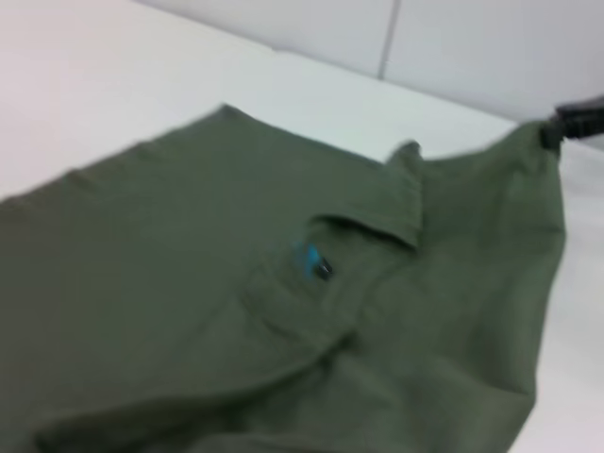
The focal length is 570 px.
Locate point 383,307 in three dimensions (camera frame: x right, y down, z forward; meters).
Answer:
(0.065, 0.057, 0.426)

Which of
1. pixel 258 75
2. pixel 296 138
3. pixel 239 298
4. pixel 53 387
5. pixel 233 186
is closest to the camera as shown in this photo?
pixel 53 387

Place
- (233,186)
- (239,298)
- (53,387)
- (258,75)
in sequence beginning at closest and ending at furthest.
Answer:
1. (53,387)
2. (239,298)
3. (233,186)
4. (258,75)

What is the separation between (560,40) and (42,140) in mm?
682

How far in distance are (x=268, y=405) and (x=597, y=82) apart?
0.71 m

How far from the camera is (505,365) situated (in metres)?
0.39

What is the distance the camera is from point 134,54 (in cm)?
82.7

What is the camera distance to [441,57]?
34.74 inches

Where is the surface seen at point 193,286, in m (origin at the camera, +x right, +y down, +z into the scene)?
(-0.072, 0.040, 0.407)

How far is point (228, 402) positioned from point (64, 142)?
33.9 cm

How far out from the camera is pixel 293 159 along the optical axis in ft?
1.96

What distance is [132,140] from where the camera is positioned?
0.59 meters

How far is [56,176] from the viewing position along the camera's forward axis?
497 mm

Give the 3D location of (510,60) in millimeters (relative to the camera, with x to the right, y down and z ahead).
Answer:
(312, -246, 844)

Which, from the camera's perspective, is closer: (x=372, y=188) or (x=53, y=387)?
(x=53, y=387)

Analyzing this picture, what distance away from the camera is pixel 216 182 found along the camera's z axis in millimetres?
534

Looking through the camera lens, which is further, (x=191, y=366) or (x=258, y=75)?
(x=258, y=75)

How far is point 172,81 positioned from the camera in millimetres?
756

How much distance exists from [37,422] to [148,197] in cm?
22.8

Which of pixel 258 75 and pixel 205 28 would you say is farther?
pixel 205 28

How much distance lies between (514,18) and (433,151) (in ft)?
0.89

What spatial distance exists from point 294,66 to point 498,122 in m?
0.32

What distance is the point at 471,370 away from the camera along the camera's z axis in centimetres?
38.4
